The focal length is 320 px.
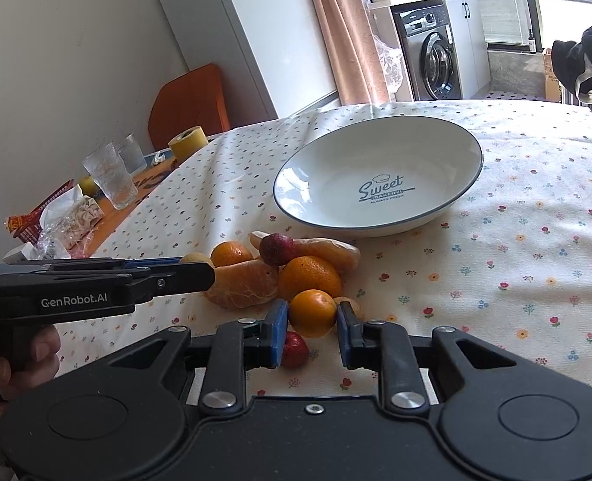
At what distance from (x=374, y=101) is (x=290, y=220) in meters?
1.156

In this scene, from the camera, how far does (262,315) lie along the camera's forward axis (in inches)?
9.75

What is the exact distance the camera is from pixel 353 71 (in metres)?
1.170

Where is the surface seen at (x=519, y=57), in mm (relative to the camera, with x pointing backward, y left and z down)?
(-1809, -1795, -1484)

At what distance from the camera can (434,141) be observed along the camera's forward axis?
1.025 feet

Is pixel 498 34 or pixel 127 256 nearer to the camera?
pixel 127 256

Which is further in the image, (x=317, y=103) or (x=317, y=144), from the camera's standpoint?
(x=317, y=103)

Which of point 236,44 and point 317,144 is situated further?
point 236,44

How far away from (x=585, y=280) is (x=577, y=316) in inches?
1.21

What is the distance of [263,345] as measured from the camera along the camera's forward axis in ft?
0.314

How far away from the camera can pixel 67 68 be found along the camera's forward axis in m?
0.954

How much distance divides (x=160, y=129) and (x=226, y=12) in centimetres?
61.0

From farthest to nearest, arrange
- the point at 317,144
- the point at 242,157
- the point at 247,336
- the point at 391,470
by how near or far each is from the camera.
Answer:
the point at 242,157 > the point at 317,144 > the point at 247,336 > the point at 391,470

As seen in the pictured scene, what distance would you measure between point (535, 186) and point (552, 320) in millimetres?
149

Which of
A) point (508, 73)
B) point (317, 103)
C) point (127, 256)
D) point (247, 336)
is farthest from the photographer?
point (508, 73)

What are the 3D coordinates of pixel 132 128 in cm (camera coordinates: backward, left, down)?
(-125.5, 74.8, -49.9)

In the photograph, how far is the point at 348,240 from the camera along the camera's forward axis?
0.277 meters

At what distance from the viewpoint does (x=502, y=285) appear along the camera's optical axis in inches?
7.29

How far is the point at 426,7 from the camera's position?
4.535 ft

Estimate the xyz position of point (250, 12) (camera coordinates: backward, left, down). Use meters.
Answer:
(-0.881, 0.167, -0.769)

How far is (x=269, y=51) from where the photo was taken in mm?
983

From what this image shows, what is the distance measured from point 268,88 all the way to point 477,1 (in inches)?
84.26

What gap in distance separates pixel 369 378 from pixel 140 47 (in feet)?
5.048
